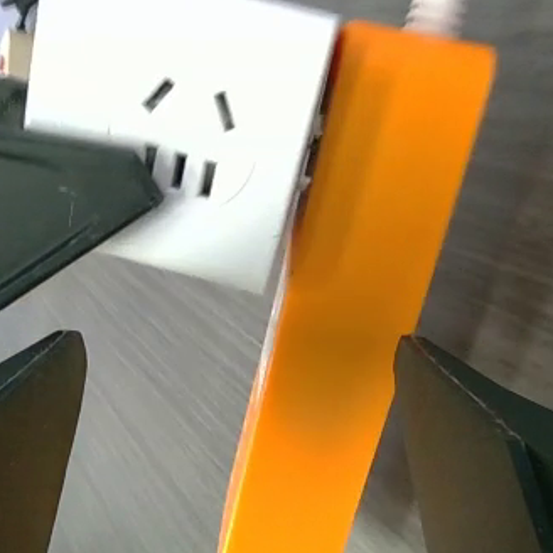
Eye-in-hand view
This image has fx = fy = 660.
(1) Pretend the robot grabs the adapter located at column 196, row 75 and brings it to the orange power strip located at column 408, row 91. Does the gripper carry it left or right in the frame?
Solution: right
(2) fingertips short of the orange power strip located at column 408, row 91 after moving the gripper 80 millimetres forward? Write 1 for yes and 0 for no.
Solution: 0
